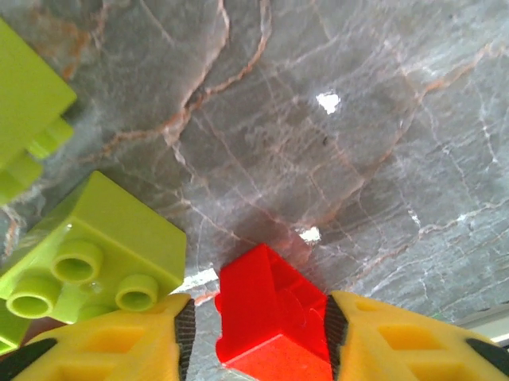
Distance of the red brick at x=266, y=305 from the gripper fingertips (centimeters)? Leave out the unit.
0.9
